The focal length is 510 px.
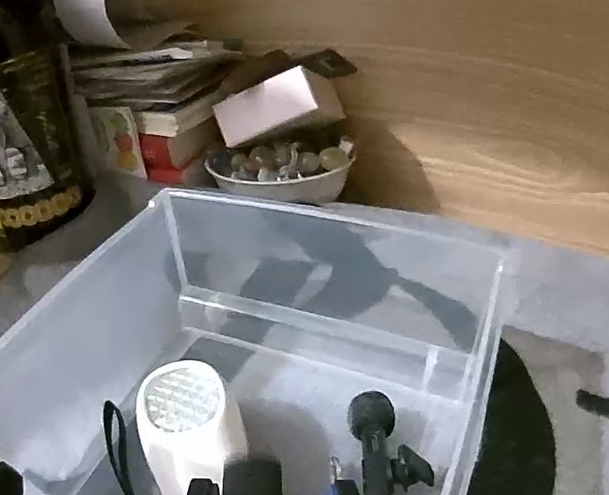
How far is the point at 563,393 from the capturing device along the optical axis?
225 mm

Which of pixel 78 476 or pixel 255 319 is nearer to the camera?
pixel 78 476

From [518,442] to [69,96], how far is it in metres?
0.334

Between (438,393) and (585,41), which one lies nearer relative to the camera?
(438,393)

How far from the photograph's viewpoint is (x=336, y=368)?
0.791ft

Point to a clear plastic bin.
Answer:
[83, 353]

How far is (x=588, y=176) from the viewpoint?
0.345 meters

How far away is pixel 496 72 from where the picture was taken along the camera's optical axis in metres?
0.342

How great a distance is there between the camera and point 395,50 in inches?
14.33

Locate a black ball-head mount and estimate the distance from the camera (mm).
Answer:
[374,440], 186 mm

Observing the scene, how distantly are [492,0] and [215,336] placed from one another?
11.61 inches

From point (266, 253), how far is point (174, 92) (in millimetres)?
157

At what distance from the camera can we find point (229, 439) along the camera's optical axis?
166mm

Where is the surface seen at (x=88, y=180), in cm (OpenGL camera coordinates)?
(-15.1, 5.3, -34.0)

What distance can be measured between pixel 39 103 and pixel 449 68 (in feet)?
0.915

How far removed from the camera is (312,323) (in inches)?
9.87

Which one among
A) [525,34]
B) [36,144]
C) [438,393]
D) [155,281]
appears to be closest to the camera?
[438,393]

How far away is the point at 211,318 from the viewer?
0.267m

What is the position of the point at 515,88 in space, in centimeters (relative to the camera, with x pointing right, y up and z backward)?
(15.2, 12.3, -34.2)
